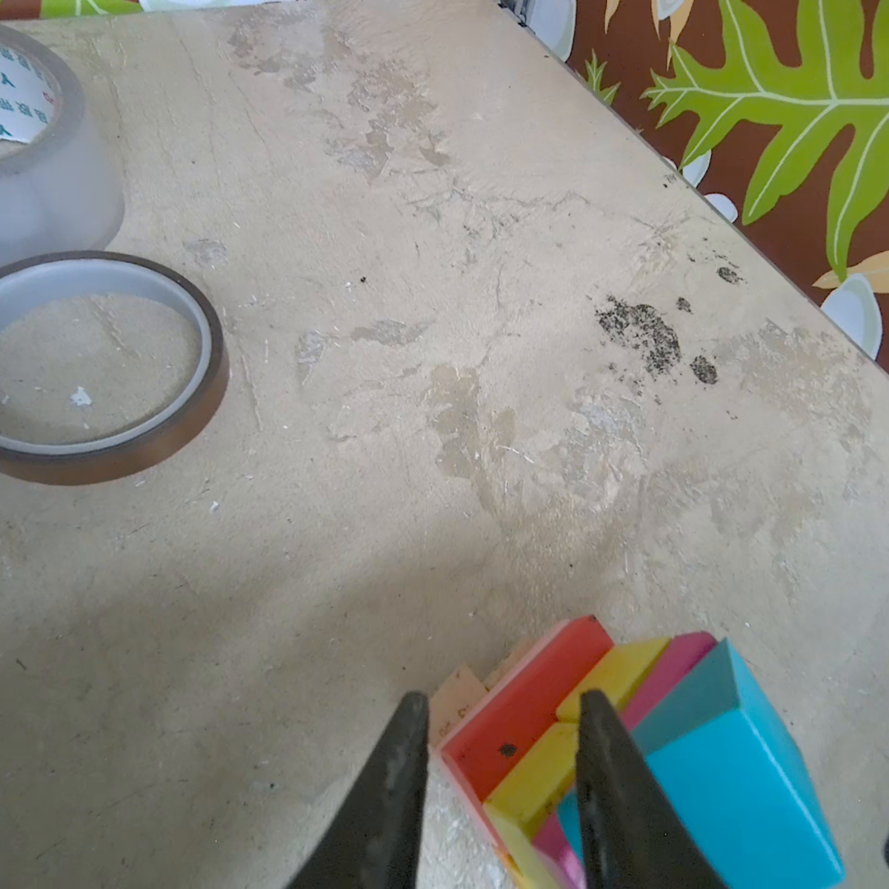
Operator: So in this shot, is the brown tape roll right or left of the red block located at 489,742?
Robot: left
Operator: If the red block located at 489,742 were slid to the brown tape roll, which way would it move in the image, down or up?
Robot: up
